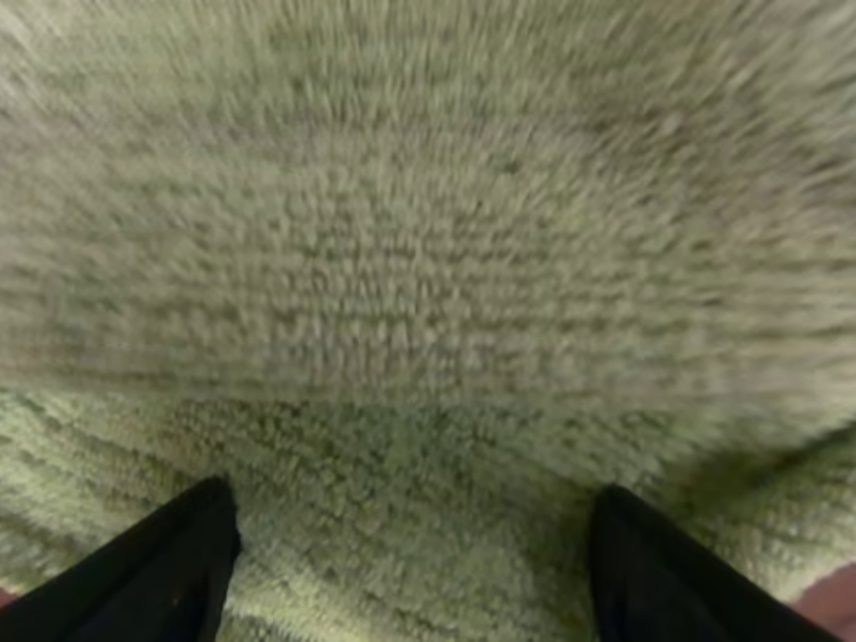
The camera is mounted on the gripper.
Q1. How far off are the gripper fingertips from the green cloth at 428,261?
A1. 0.046 m.

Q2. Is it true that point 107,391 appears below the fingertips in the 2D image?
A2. No.

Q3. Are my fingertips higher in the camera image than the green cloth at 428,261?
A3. No.

